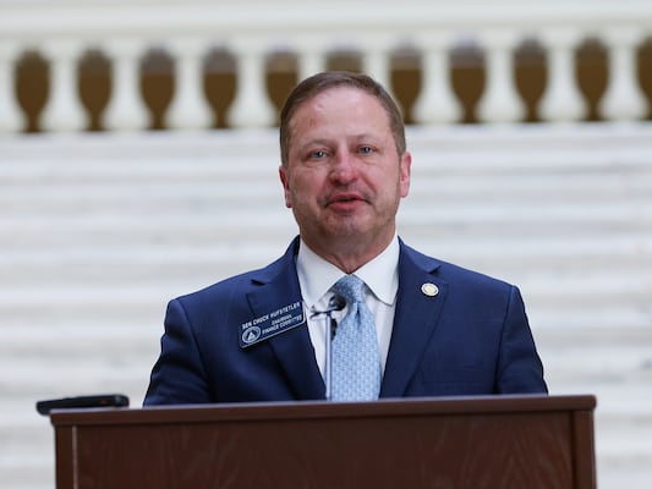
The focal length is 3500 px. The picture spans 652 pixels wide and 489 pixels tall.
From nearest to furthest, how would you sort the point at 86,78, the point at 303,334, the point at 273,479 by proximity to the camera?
the point at 273,479, the point at 303,334, the point at 86,78

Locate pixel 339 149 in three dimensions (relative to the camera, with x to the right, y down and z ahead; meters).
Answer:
(0.02, -0.17, 6.36)

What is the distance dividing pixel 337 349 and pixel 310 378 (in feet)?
0.26

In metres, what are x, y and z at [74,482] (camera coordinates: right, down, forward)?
(-0.37, 0.35, 5.13)

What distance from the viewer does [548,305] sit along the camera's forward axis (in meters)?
12.2

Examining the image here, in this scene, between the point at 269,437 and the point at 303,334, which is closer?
the point at 269,437

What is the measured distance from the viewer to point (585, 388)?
11.4m

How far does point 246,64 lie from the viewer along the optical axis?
1602 centimetres

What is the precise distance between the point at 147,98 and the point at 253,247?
6.56 meters

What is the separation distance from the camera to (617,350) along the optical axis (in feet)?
38.9

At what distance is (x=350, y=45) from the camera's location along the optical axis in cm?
1596

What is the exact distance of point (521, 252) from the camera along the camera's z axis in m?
12.8

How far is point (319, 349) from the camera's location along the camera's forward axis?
6.32 meters

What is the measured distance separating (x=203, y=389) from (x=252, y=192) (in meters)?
7.61

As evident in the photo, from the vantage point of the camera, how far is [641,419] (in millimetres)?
11293

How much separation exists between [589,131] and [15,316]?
318 centimetres

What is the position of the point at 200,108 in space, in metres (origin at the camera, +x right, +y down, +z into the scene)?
(-0.57, -0.62, 15.85)

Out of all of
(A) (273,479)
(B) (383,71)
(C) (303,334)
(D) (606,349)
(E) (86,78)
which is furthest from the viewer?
(E) (86,78)

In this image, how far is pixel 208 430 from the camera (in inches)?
201

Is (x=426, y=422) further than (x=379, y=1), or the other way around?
(x=379, y=1)

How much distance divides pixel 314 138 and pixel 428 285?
349mm

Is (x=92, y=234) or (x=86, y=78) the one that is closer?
(x=92, y=234)

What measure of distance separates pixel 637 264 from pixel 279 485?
25.3ft
